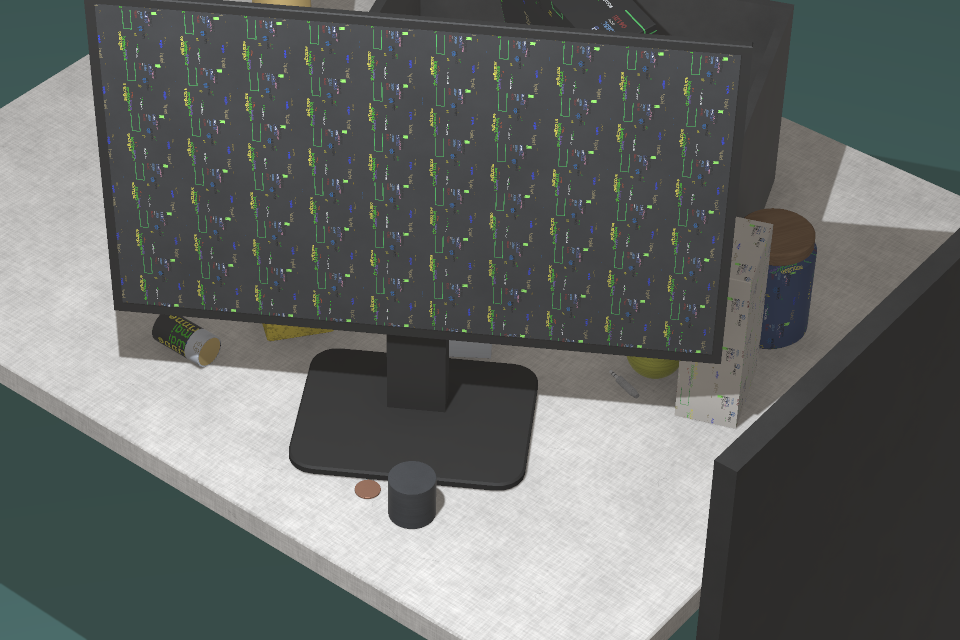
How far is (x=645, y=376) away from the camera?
2.483 m

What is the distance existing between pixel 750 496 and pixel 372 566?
489 millimetres

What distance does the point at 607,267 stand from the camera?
2.295 m

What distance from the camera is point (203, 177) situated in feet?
7.489

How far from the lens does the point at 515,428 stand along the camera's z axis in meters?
2.427

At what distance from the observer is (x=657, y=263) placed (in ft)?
7.497

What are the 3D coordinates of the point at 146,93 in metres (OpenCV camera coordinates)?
(-0.286, -0.194, 2.231)

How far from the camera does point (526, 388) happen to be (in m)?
2.470

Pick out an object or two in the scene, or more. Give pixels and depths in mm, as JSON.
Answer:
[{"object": "plug", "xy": [625, 385], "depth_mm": 2480}, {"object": "coin", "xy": [367, 489], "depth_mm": 2373}]

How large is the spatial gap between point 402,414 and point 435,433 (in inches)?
1.59

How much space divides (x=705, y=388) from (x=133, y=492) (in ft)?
3.507

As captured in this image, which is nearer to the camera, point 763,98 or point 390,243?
point 390,243

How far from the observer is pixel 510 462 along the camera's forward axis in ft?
7.848

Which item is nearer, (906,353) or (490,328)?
(906,353)

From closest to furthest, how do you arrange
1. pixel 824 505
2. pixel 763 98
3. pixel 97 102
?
pixel 824 505, pixel 97 102, pixel 763 98

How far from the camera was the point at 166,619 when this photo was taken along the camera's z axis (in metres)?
3.100

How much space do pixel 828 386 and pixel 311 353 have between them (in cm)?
70.6

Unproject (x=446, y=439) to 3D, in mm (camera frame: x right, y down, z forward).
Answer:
(-31, 111, 2414)
